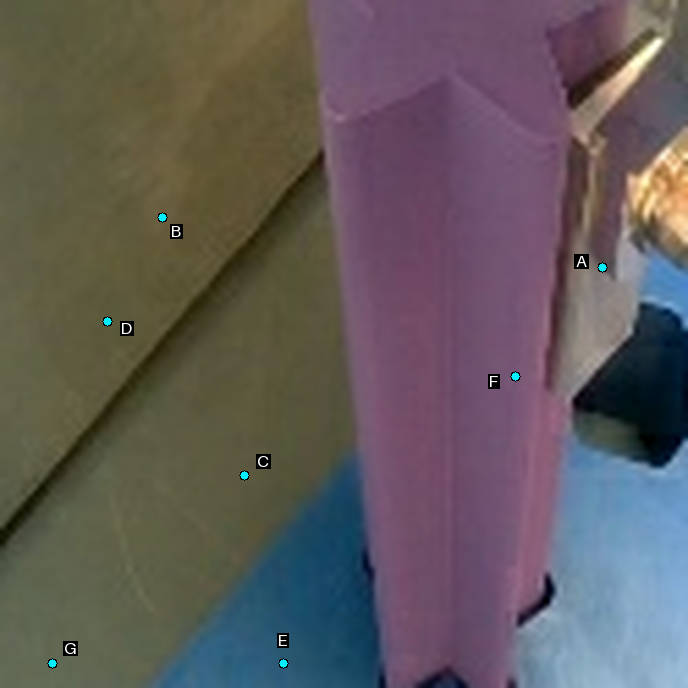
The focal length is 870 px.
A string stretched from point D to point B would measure 3.2 centimeters.
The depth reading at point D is 28.7 centimeters.
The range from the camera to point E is 20.5 centimeters.
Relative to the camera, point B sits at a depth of 29.5 centimeters.
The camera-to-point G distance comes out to 25.9 centimeters.
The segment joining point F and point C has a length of 17.0 centimeters.
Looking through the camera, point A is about 11.9 centimeters away.
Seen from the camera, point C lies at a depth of 28.0 centimeters.
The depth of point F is 12.2 centimeters.
